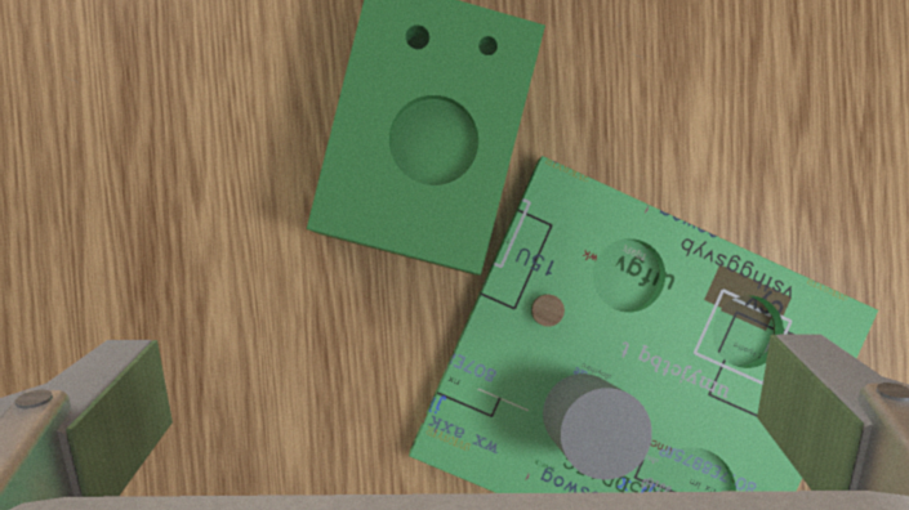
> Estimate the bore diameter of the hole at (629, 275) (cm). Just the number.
4.2
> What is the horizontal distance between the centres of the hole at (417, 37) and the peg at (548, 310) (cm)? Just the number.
15.6
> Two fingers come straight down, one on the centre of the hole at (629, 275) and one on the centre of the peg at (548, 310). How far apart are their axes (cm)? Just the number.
5.1
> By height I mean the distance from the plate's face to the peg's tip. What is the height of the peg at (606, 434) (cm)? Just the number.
5.3
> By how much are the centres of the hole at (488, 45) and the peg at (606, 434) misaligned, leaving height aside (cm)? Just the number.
20.2
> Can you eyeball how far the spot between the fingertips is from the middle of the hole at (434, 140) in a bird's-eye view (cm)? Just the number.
8.7
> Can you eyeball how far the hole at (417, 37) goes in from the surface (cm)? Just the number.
1.6
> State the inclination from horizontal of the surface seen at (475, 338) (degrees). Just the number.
0
